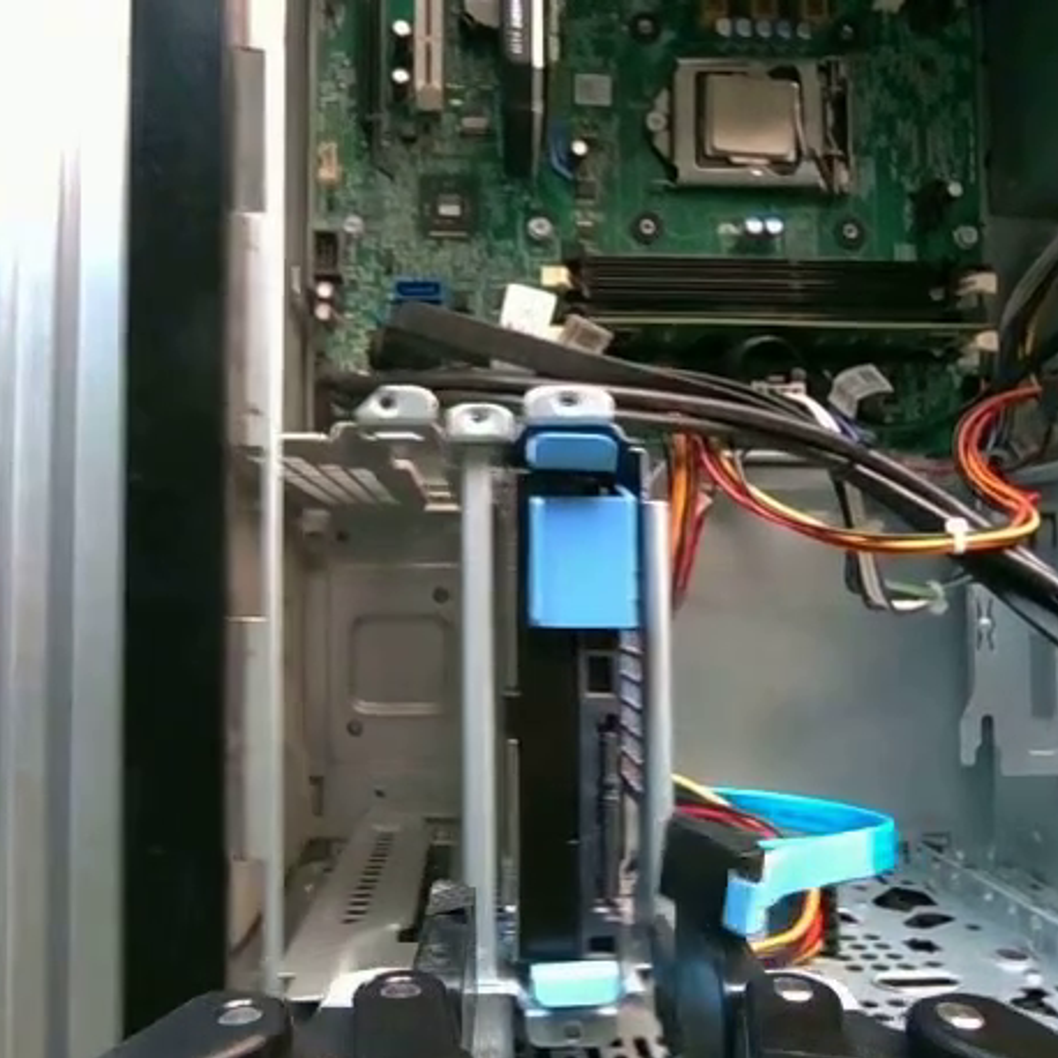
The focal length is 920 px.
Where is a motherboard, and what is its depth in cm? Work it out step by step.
Pixel: (620, 155)
Edge pixels: (315, 184), (980, 184)
Size in the image = 980 - 315 = 665 px
Actual size ≈ 24.3 cm
Depth = focal length * actual size / size in the image = 920 * 24.3 / 665 = 33.6 cm
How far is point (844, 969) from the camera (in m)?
0.24
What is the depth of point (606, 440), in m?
0.18
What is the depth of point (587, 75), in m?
0.33
